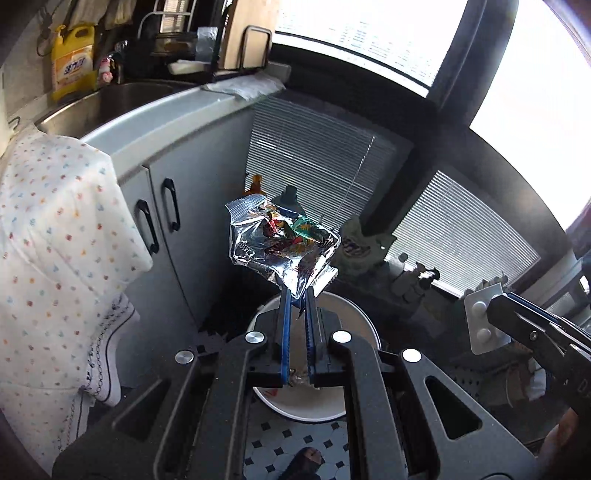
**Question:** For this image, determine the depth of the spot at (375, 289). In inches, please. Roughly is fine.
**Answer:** 33 in.

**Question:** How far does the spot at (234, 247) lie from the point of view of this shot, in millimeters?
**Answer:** 141 mm.

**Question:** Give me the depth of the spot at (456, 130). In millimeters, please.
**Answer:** 452 mm.

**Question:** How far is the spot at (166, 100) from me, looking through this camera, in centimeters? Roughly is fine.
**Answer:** 30 cm.

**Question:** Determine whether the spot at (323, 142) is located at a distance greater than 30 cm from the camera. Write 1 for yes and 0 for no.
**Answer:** 1

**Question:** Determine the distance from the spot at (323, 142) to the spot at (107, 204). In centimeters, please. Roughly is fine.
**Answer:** 60 cm.

